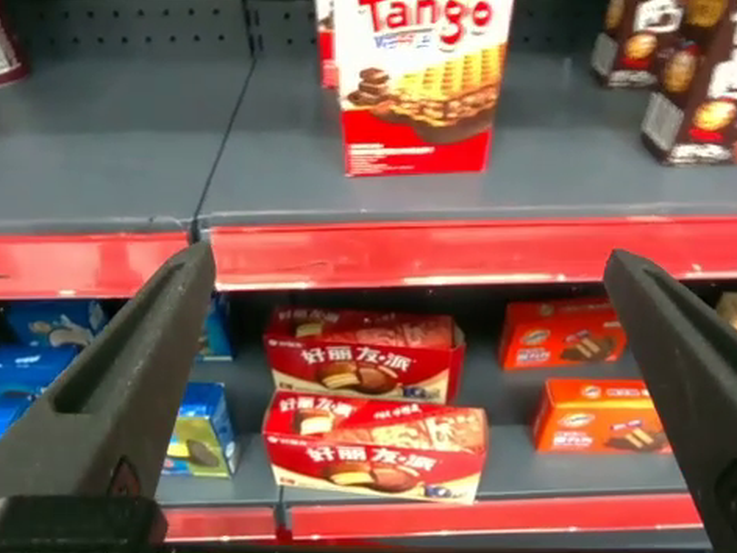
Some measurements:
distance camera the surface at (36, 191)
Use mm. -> Roughly 345 mm from the viewpoint.
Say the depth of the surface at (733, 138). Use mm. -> It's 333 mm away.
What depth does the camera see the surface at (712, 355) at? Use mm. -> Roughly 88 mm from the viewpoint.
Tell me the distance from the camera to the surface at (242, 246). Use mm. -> The depth is 318 mm.
